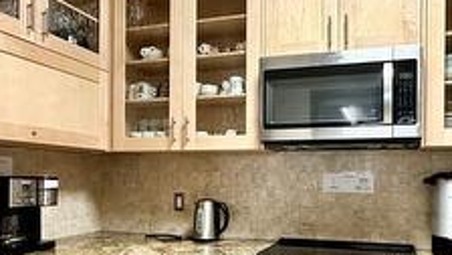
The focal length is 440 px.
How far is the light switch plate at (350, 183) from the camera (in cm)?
234.0
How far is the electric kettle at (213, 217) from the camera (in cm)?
245.5
